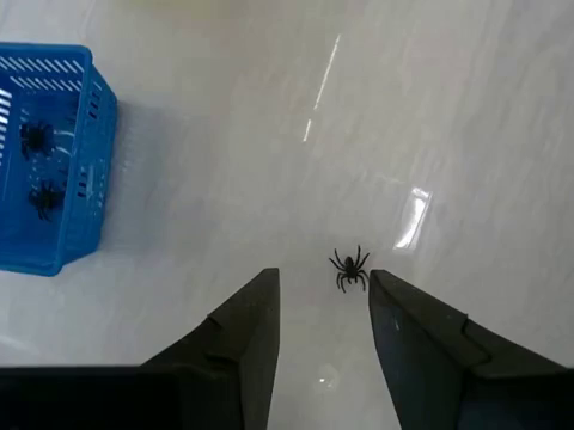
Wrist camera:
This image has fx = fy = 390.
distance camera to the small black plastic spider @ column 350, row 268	277 millimeters
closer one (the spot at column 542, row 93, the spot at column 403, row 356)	the spot at column 403, row 356
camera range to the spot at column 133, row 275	299 millimeters
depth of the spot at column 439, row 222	273 millimeters
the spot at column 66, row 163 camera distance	308 millimeters
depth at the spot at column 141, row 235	301 millimeters
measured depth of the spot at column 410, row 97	283 millimeters
